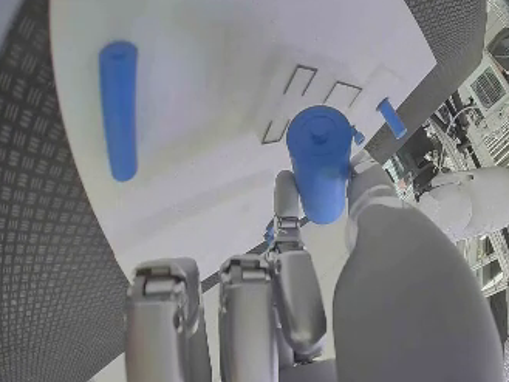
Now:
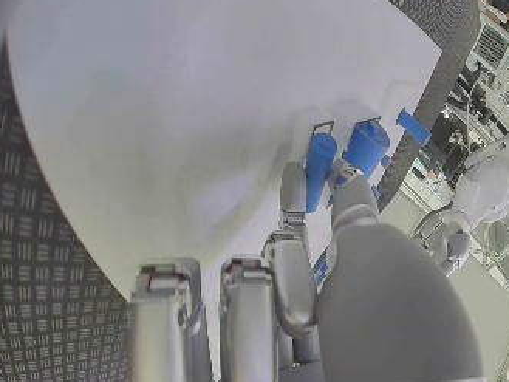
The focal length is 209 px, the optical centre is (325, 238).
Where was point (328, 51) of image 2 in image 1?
[328, 5]
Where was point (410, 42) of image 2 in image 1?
[408, 37]
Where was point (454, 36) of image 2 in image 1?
[452, 55]
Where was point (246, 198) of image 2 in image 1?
[218, 111]
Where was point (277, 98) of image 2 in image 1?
[270, 25]
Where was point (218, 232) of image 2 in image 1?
[184, 134]
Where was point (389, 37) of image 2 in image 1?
[388, 21]
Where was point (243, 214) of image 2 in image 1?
[211, 126]
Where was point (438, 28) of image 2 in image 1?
[438, 39]
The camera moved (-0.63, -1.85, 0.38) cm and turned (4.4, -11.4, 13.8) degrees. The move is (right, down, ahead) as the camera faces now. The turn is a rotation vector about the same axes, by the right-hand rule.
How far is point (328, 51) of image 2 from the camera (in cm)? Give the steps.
In image 1: (328, 5)
Lens distortion: too large to triangulate
Estimated depth: about 9.5 cm
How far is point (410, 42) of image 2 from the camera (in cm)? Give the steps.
In image 1: (408, 37)
Lens distortion: too large to triangulate
Estimated depth: about 15.4 cm
